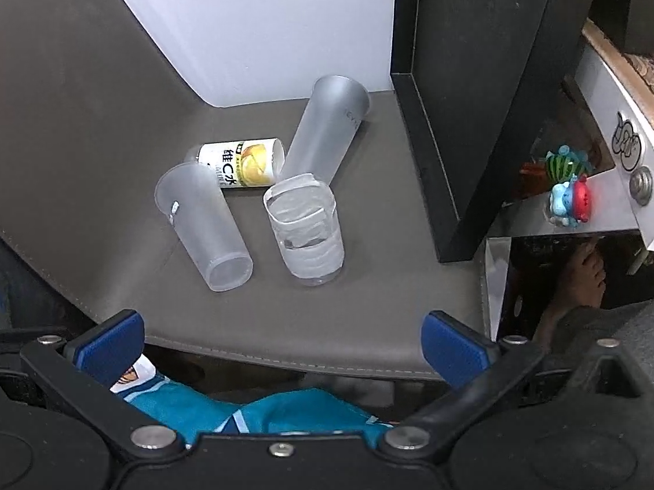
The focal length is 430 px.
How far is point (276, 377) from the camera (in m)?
0.425
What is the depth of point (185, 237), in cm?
48.5
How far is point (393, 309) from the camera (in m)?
0.419
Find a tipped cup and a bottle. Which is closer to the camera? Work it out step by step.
Tipped cup: pixel (207, 227), depth ≈ 47.1 cm
Bottle: pixel (241, 164), depth ≈ 54.4 cm
Comparison: 47.1 < 54.4
Closer: tipped cup
